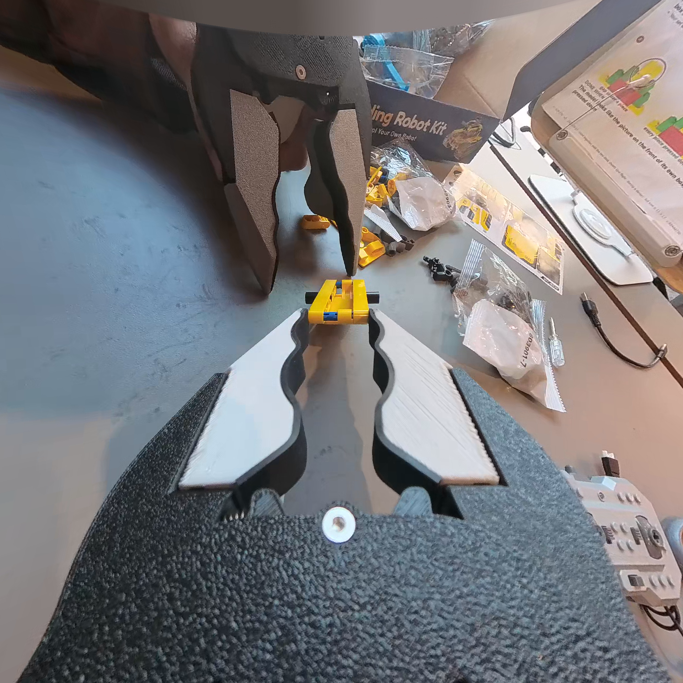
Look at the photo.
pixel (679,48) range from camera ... 12.6 inches
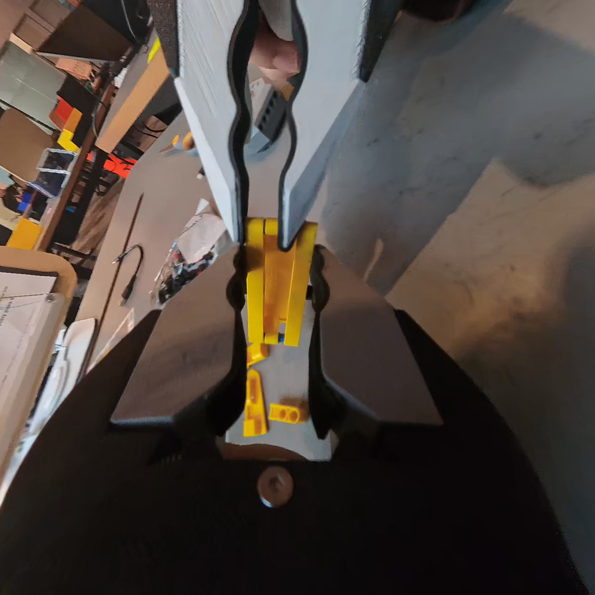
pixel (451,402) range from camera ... 2.8 inches
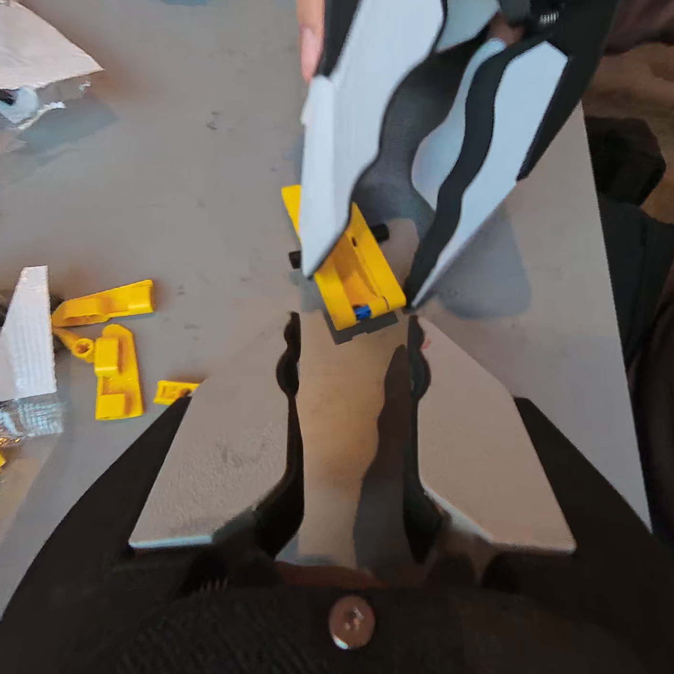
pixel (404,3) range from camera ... 4.5 inches
